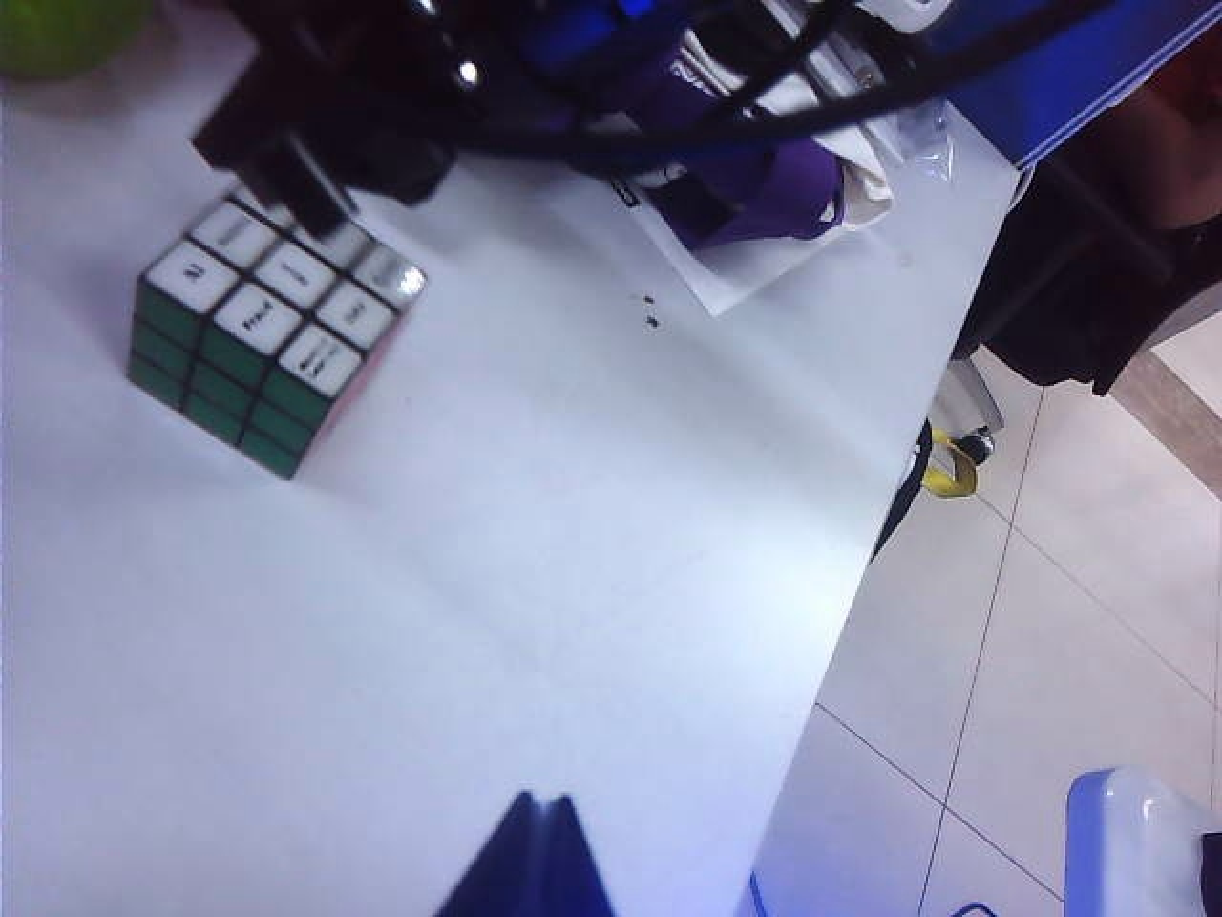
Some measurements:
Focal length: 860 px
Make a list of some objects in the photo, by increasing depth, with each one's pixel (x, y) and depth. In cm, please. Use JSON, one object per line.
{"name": "rubik's cube", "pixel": [258, 329], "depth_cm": 23.1}
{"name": "purple cloth", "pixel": [793, 190], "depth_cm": 37.3}
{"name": "clear plastic bag", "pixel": [923, 134], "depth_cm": 54.3}

